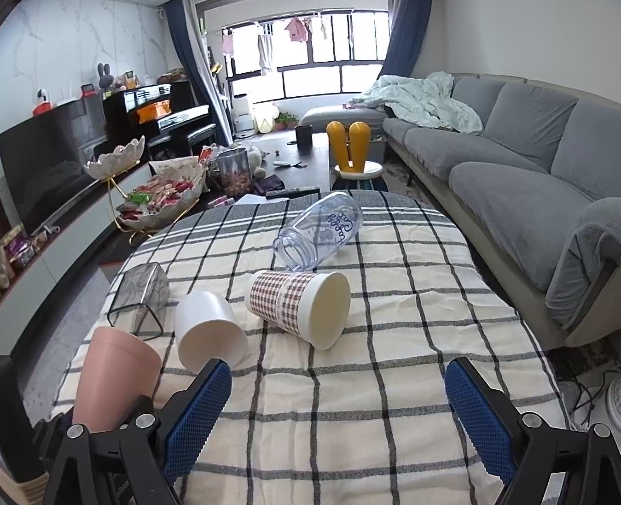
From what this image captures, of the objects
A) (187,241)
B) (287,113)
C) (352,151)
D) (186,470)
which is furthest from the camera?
(287,113)

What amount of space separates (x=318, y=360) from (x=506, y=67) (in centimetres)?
251.9

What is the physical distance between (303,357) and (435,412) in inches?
5.20

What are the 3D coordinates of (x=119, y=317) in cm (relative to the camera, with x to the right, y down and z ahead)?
(-27.5, 8.2, 33.1)

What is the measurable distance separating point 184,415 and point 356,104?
290.1 cm

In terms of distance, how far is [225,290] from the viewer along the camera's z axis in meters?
0.354

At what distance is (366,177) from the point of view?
137.4 centimetres

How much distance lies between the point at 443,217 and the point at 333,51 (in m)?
4.508

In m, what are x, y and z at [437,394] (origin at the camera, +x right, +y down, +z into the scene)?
(0.106, 0.119, 0.201)

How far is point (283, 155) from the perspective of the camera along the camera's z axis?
4.100 feet

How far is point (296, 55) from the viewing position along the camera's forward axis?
3.714 m

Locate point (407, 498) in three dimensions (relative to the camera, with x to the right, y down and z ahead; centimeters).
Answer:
(6.4, 17.0, 13.3)

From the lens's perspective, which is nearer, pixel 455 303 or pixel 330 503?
pixel 330 503

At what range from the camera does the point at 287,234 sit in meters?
0.344

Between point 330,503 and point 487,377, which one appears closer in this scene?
point 330,503

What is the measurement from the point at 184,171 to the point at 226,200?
189mm

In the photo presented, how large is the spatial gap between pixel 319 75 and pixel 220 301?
470.5 centimetres

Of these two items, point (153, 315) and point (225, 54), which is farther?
point (225, 54)

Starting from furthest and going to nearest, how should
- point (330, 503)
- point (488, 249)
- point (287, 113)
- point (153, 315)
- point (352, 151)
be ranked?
point (287, 113), point (352, 151), point (488, 249), point (153, 315), point (330, 503)

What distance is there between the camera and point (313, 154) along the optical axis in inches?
48.02

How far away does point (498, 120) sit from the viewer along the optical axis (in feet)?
4.516

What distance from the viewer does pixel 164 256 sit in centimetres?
44.7

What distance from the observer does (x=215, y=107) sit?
9.587ft
